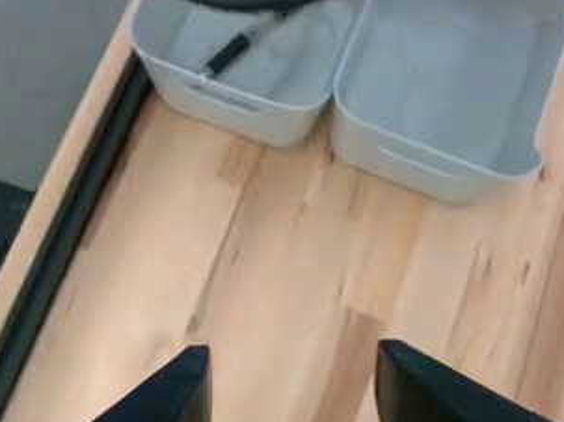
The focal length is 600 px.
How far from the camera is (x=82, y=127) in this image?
44.4cm

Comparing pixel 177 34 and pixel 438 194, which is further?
pixel 177 34

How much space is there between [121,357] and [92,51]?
1170 millimetres

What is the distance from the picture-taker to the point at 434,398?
8.1 cm

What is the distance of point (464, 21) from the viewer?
0.51 m

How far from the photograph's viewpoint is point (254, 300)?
16.77 inches

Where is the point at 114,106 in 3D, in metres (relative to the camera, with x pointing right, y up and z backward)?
(-0.124, 0.076, -0.445)

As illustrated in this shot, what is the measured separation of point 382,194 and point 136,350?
0.695ft

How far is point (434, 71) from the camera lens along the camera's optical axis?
1.605ft

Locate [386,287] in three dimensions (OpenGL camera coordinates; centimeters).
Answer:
(7.4, -5.5, -43.6)

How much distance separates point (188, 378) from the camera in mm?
87

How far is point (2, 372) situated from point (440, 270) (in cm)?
31.3

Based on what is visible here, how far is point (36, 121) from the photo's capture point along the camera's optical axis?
4.468 ft

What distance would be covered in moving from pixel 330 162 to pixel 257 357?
15.5 cm

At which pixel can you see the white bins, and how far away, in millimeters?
[380,52], 491 millimeters

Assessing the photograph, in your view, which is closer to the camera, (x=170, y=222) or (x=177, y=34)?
(x=170, y=222)

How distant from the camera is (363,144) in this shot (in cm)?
41.1

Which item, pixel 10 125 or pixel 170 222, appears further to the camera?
pixel 10 125
